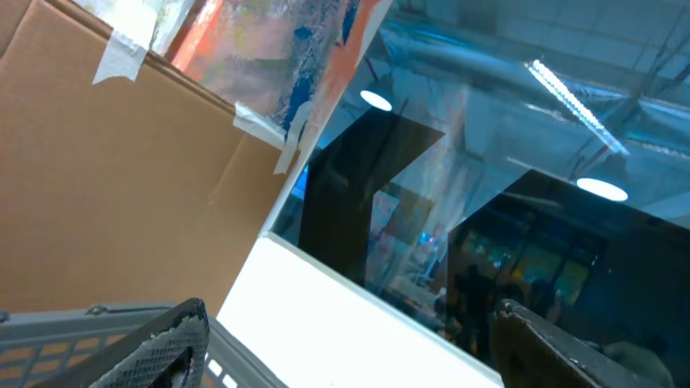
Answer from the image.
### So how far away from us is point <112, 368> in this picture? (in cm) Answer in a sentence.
The camera is separated from point <112, 368> by 6.1 cm.

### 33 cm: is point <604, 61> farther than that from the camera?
yes

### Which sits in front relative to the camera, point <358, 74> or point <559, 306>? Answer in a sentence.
Of point <358, 74> and point <559, 306>, nearest the camera position is point <559, 306>.

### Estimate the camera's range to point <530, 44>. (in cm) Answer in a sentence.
Point <530, 44> has a depth from the camera of 79.6 cm.

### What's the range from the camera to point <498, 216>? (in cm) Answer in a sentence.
From the lens, point <498, 216> is about 76.9 cm away.

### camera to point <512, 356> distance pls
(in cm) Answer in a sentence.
The z-distance from the camera to point <512, 356> is 8.3 cm.

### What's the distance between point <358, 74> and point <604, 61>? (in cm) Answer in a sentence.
Measured point to point, point <358, 74> and point <604, 61> are 56.0 cm apart.

